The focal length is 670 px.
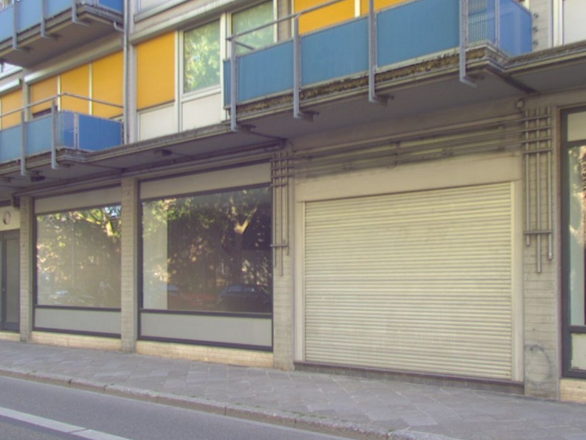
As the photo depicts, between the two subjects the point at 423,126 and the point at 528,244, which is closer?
the point at 528,244

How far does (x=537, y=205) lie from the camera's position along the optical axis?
8.11 meters

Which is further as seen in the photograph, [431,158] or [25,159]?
[25,159]

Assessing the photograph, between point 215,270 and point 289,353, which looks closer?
point 289,353

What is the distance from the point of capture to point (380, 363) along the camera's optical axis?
31.0 ft

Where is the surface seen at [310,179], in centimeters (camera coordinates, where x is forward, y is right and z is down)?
(1040, 26, -60)

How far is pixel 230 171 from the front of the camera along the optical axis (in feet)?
37.7

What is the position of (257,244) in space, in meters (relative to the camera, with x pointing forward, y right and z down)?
(21.75, -1.18, 0.78)

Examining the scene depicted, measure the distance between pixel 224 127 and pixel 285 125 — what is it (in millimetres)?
1062

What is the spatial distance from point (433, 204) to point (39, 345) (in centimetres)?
1026

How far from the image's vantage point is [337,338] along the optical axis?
9927 mm

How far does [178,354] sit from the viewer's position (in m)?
12.0

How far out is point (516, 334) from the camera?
8248 mm

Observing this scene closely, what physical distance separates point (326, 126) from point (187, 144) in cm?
240

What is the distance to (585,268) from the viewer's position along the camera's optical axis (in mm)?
8381

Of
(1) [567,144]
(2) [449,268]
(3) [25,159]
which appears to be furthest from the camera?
(3) [25,159]

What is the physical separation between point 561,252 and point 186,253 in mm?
12991

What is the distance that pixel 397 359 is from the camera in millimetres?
9251

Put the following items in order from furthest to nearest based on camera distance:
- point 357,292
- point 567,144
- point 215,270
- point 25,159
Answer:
point 215,270, point 25,159, point 357,292, point 567,144

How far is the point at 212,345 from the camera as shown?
11538 millimetres

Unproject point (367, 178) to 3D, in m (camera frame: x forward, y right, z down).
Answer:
(9.79, 1.07, -0.57)

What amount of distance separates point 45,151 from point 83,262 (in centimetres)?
466

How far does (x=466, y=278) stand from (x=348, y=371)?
2226 millimetres
